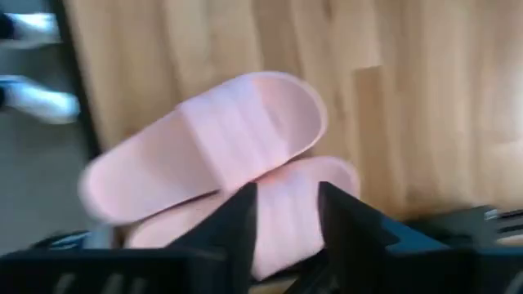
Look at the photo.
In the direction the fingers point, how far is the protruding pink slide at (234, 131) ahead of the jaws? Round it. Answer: Around 6 inches forward.
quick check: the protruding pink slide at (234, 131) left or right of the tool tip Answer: Should be left.
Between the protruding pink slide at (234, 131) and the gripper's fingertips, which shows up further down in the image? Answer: The gripper's fingertips are further down in the image.
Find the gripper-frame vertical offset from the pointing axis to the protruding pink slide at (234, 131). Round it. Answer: You'd move 1 inch down.
